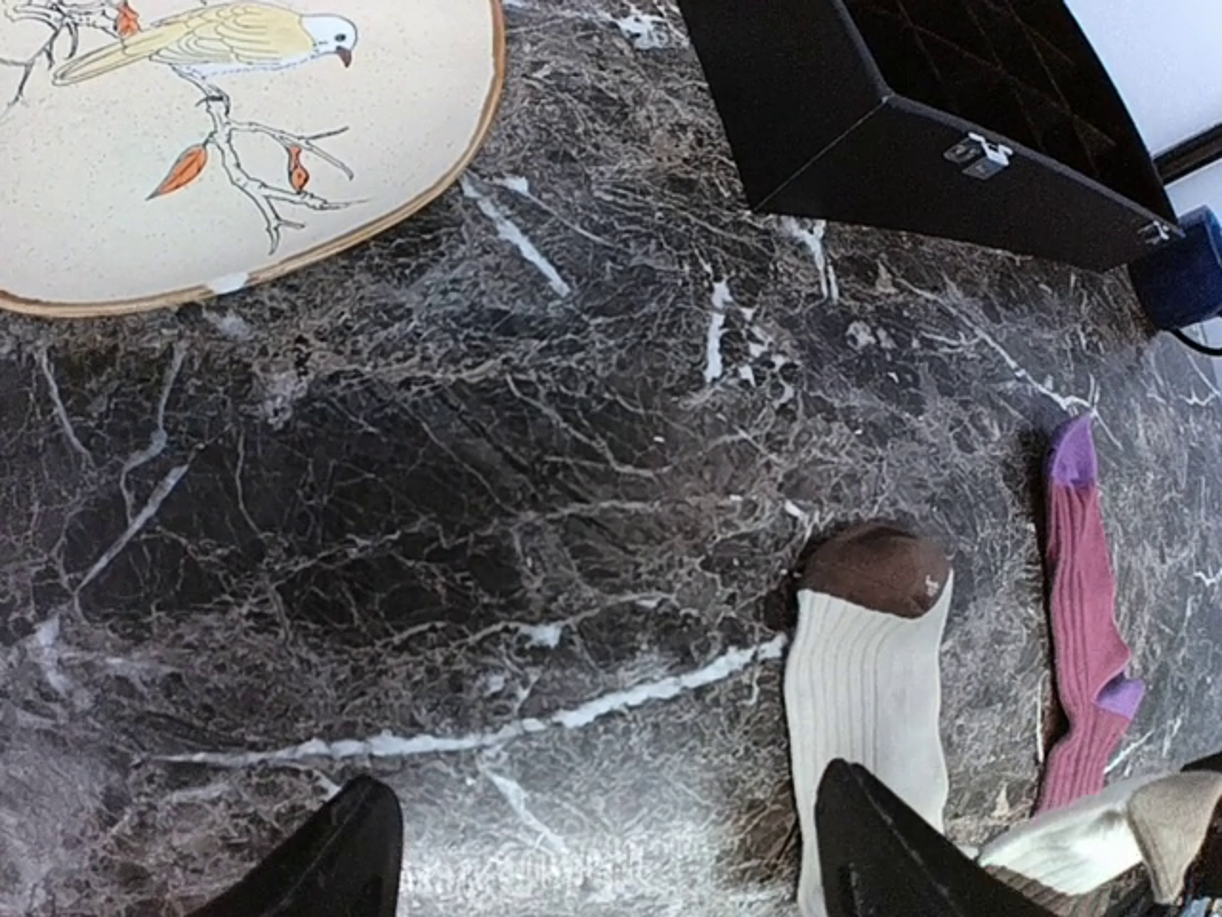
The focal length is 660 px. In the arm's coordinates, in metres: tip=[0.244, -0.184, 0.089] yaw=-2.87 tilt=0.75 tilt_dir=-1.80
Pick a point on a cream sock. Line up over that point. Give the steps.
Cream sock: pixel (863, 677)
Spot straight below the gripper: (483, 721)
Gap right in the image ≈ 0.132 m
Gap up in the image ≈ 0.001 m
Image right, in the arm's axes = (cos(yaw), sin(yaw)) = (cos(-2.87), sin(-2.87)) = (-0.963, -0.268)
Image up, in the arm's axes = (-sin(yaw), cos(yaw)) = (0.268, -0.963)
Move = gap right × image right + gap up × image up = 0.132 × (-0.963, -0.268) + 0.001 × (0.268, -0.963) = (-0.127, -0.036) m
New position = tip + move = (0.244, -0.184) + (-0.127, -0.036) = (0.117, -0.220) m
Distance to move = √((-0.127)² + (-0.036)²) = 0.132 m
Lined up before moving (within 0.02 m)? 0.132 ≥ 0.02, so no
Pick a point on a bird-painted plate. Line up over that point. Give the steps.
Bird-painted plate: pixel (197, 151)
Spot straight below the gripper: (483, 721)
Gap right in the image ≈ -0.094 m
Gap up in the image ≈ 0.153 m
Image right, in the arm's axes = (cos(yaw), sin(yaw)) = (cos(-2.87), sin(-2.87)) = (-0.963, -0.268)
Image up, in the arm's axes = (-sin(yaw), cos(yaw)) = (0.268, -0.963)
Move = gap right × image right + gap up × image up = -0.094 × (-0.963, -0.268) + 0.153 × (0.268, -0.963) = (0.132, -0.122) m
New position = tip + move = (0.244, -0.184) + (0.132, -0.122) = (0.376, -0.306) m
Distance to move = √(0.132² + (-0.122)²) = 0.180 m
Lined up before moving (within 0.02 m)? 0.180 ≥ 0.02, so no
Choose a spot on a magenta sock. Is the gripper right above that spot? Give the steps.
Magenta sock: pixel (1100, 698)
Spot straight below the gripper: (483, 721)
Gap right in the image ≈ 0.323 m
Gap up in the image ≈ -0.041 m (as if seen from straight overhead; perspective puts the point's pixel above the landing spot)
Image right, in the arm's axes = (cos(yaw), sin(yaw)) = (cos(-2.87), sin(-2.87)) = (-0.963, -0.268)
Image up, in the arm's axes = (-sin(yaw), cos(yaw)) = (0.268, -0.963)
Move = gap right × image right + gap up × image up = 0.323 × (-0.963, -0.268) + (-0.041) × (0.268, -0.963) = (-0.322, -0.047) m
New position = tip + move = (0.244, -0.184) + (-0.322, -0.047) = (-0.078, -0.231) m
Distance to move = √((-0.322)² + (-0.047)²) = 0.325 m
Lined up (within 0.02 m)? 0.325 ≥ 0.02, so no
